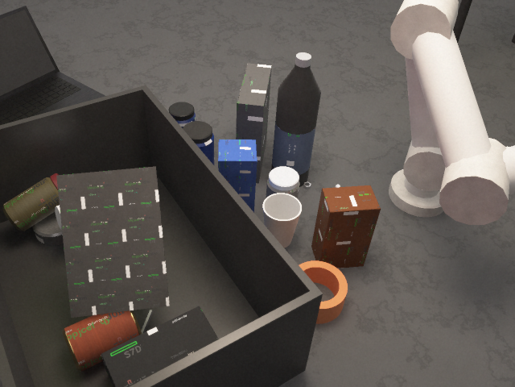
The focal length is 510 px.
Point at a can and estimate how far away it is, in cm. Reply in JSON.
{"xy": [99, 336], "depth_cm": 80.5}
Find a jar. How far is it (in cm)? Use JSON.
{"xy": [33, 204], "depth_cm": 96.9}
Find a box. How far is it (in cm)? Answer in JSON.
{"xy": [254, 109], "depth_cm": 104.2}
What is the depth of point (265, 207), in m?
1.018
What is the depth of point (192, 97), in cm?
142.5
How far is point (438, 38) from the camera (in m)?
0.866
